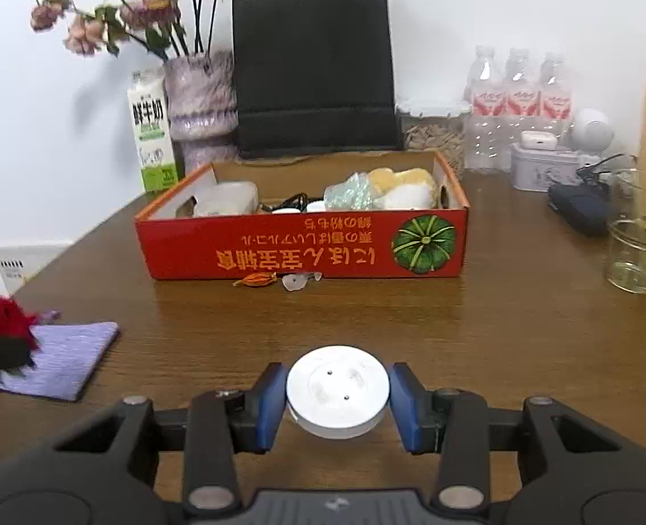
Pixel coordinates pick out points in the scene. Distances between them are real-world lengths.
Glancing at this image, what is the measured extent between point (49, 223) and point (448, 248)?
106.5 centimetres

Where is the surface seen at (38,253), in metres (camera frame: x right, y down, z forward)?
(-0.829, -0.030, 1.037)

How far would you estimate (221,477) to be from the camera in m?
0.061

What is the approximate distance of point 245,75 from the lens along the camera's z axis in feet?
2.063

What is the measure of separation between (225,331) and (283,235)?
0.338ft

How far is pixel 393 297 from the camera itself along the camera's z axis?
372 mm

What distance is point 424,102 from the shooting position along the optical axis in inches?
25.12

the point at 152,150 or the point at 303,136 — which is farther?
the point at 152,150

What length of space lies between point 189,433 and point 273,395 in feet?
0.121

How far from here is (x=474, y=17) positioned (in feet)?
1.994

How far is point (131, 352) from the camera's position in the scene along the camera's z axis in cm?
33.1

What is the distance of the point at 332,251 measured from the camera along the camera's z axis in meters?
0.393

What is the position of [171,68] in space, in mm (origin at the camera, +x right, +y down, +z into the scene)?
(-258, -328, 632)

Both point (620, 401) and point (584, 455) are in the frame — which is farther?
point (620, 401)

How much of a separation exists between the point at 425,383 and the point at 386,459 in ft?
0.225

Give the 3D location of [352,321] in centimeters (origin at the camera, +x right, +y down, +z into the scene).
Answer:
(2.4, 4.9, 34.7)

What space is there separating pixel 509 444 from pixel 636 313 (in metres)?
0.329

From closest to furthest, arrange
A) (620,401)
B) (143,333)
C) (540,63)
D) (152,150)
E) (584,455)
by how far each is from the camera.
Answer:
(584,455)
(620,401)
(143,333)
(540,63)
(152,150)

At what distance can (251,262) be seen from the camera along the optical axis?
0.410m

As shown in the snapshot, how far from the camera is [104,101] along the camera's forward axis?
2.634 feet

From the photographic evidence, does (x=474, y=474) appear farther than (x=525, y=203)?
No

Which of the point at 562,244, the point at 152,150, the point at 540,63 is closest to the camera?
the point at 562,244

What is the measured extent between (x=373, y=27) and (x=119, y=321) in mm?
515
